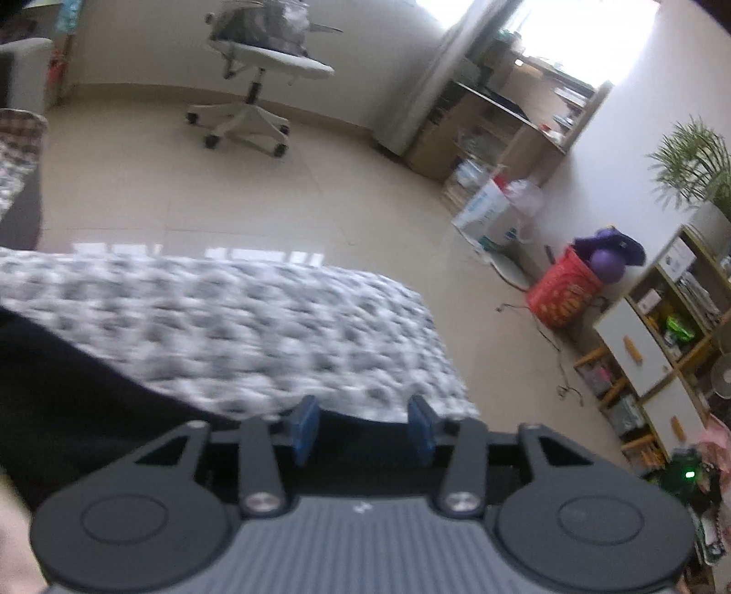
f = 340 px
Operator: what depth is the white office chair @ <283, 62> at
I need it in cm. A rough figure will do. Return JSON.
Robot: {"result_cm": 103}
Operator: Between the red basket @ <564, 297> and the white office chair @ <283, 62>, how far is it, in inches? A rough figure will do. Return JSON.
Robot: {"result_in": 62}
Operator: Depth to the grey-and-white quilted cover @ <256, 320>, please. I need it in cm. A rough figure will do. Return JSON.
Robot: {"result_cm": 23}
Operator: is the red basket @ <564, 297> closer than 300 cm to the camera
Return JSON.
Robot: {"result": true}
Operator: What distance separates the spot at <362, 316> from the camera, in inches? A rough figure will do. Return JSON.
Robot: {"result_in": 11}
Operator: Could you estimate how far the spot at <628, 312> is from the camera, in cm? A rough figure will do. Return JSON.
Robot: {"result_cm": 106}
